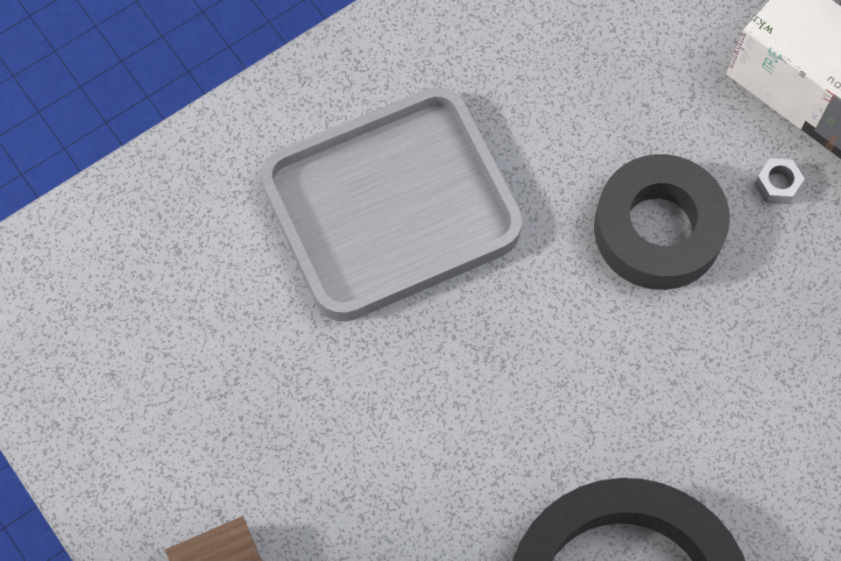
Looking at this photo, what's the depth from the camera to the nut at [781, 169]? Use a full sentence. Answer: From the viewpoint of this photo, the nut at [781, 169] is 83.6 cm away.
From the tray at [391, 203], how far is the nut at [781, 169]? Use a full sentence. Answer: As the crow flies, the tray at [391, 203] to the nut at [781, 169] is 19.0 cm.
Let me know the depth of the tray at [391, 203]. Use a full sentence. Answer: The estimated depth of the tray at [391, 203] from the camera is 83.1 cm.
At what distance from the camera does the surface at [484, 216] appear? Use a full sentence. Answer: In this image, the depth of the surface at [484, 216] is roughly 82.9 cm.
